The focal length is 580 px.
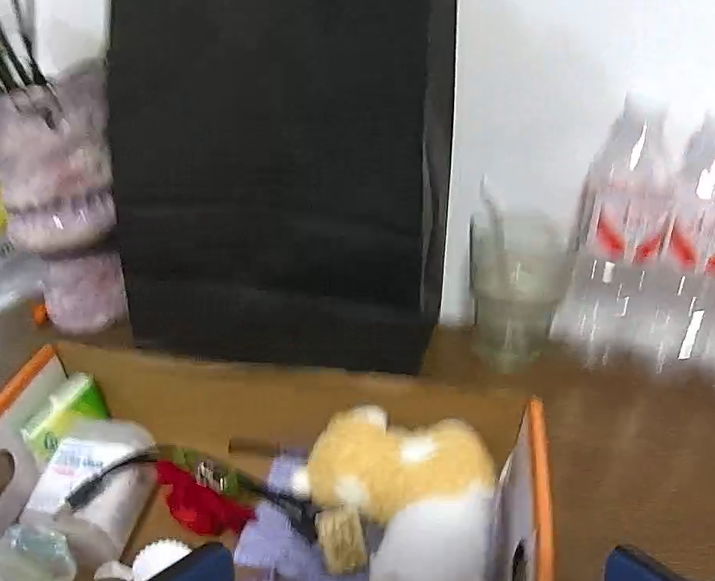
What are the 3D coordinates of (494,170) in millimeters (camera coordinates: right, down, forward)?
(109, -101, 461)

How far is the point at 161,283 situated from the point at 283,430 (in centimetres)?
18.3

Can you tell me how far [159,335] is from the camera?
48.3 centimetres

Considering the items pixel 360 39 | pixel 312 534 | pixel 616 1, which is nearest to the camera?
pixel 312 534

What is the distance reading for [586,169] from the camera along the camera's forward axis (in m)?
0.437

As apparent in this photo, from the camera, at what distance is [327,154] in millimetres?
375

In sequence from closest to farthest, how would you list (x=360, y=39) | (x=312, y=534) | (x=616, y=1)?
(x=312, y=534), (x=360, y=39), (x=616, y=1)

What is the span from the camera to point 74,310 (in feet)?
1.672

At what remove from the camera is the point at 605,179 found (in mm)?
403

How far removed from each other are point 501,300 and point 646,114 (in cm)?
18.5

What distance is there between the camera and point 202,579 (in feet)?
0.356

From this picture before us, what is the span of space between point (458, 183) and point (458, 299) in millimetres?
108

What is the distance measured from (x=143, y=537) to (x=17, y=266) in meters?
0.413

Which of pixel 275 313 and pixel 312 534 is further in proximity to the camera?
pixel 275 313

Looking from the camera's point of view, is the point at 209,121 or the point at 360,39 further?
the point at 209,121

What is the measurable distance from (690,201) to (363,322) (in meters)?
0.263

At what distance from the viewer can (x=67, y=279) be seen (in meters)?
0.494

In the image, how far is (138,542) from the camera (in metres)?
0.303

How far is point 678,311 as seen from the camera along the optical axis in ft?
1.378

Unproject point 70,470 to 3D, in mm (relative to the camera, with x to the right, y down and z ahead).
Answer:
(-172, 96, 301)

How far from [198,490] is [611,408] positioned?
30.7 centimetres

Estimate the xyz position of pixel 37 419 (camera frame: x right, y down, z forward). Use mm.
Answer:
(-213, 73, 334)
